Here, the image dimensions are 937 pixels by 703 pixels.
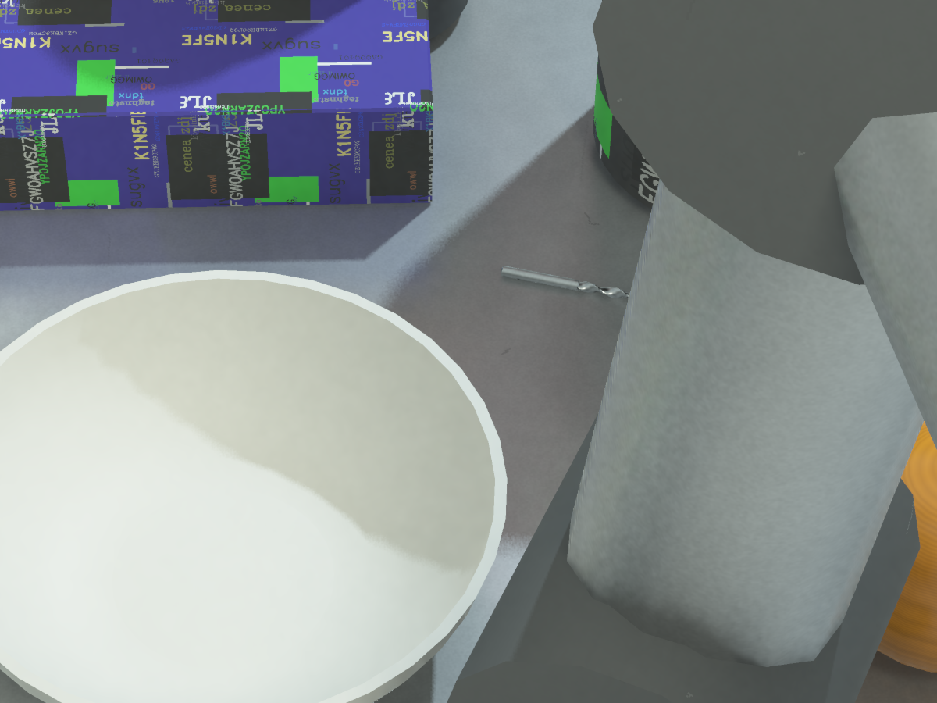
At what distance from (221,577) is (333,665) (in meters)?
0.041

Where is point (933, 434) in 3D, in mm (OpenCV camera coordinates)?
(74, 13, 482)

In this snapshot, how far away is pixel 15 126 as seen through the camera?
84.2cm

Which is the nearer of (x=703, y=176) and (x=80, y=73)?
(x=703, y=176)

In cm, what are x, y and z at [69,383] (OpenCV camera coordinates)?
(-10.5, 0.8, 79.5)

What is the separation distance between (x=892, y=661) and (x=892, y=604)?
0.112 meters

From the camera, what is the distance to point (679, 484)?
1.891 ft

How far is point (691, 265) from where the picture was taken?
0.537 m

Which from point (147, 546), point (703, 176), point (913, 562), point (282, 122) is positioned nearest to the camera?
point (703, 176)

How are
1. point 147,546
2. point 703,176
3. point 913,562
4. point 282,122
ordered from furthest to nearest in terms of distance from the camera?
point 282,122 > point 147,546 > point 913,562 > point 703,176

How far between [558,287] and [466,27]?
10.8 centimetres

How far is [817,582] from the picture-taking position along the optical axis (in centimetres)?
59.9

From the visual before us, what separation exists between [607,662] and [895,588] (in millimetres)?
86

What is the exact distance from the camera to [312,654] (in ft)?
2.515

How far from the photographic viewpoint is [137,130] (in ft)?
2.774

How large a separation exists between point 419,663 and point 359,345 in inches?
4.22

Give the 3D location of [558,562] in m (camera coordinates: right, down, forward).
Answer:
(0.019, 0.044, 0.636)

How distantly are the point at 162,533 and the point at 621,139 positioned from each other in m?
0.177

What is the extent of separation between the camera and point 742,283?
52.8 centimetres

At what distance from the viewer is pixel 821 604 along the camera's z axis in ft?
2.000

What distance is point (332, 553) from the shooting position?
0.787 meters
